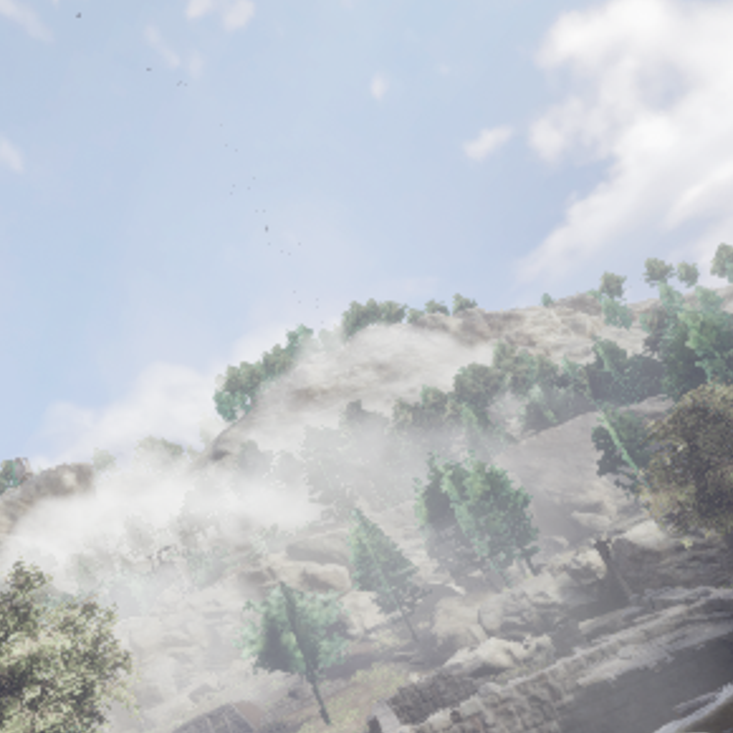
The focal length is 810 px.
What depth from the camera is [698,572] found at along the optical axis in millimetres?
46718

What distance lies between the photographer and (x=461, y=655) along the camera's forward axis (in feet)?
161

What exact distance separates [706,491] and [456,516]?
1506 inches

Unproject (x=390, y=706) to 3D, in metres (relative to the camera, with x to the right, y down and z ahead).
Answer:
(0.73, 13.56, 31.66)

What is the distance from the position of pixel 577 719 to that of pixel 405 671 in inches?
1368

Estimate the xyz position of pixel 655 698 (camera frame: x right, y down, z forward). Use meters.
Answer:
(7.37, 9.02, 22.92)

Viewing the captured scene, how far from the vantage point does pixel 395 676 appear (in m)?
54.9

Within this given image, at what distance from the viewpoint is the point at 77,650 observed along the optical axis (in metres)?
27.8

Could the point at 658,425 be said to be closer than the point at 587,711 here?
No

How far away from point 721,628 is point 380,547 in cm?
4196

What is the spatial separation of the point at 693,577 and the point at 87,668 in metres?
33.6

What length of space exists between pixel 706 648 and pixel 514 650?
1092 inches

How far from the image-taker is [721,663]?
23300mm

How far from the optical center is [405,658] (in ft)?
191

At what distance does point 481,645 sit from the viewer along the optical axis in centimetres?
4823

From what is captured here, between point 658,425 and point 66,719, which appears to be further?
point 658,425

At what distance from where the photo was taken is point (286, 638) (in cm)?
5099

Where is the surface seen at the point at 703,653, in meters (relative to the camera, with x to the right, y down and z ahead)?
(7.95, 7.23, 21.51)

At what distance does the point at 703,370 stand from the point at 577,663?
4460 cm

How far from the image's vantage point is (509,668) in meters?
46.9
